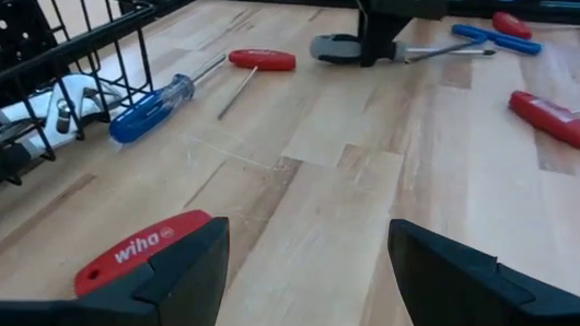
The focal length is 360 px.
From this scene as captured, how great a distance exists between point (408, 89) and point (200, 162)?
0.214 metres

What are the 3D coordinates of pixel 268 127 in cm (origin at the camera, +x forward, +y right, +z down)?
(30.8, -1.9, -3.1)

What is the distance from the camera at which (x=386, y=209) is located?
9.06 inches

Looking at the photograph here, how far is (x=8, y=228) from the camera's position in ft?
0.736

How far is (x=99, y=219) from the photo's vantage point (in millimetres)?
230

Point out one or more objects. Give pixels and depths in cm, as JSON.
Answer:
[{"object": "glossy red handle", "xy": [137, 251], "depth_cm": 19.0}]

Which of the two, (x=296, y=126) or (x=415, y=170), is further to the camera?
(x=296, y=126)

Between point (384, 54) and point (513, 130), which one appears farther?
point (384, 54)

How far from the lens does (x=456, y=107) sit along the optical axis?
1.062ft

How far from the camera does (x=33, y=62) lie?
0.223m

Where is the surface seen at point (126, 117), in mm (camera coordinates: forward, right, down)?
(293, -138, -38)

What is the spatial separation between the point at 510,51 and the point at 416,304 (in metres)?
0.427

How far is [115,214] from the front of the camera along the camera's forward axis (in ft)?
0.761

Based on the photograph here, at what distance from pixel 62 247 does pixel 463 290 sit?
22.7cm

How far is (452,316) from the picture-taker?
0.074 metres

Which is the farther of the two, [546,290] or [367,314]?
[367,314]

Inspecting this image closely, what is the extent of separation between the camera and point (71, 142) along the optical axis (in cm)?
29.8

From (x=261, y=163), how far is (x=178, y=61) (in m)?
0.227
